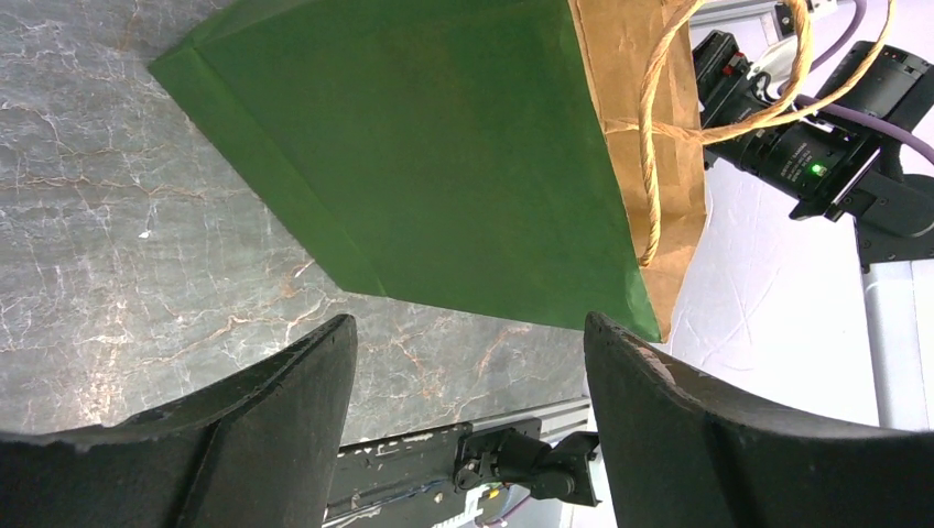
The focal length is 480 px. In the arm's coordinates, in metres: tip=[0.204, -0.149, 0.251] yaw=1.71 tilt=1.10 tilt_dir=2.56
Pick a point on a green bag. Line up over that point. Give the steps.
Green bag: at (397, 116)
Spot straight below the gripper: (160, 262)
Offset right in the picture ≈ 0.031 m
Offset up in the picture ≈ 0.073 m
Picture right, in the arm's axes = (cos(yaw), sin(yaw)) = (cos(1.71), sin(1.71)) = (-0.139, 0.990)
Picture up, in the arm's axes = (-sin(yaw), cos(yaw)) = (-0.990, -0.139)
Move = offset right × picture right + offset up × picture up = 0.031 × (-0.139, 0.990) + 0.073 × (-0.990, -0.139) = (-0.077, 0.021) m
Goal = tip + move = (0.204, -0.149) + (-0.077, 0.021) = (0.127, -0.128) m
Length of the move = √((-0.077)² + 0.021²) = 0.080 m
Lined up before the move (within 0.02 m)? 0.080 ≥ 0.02, so no
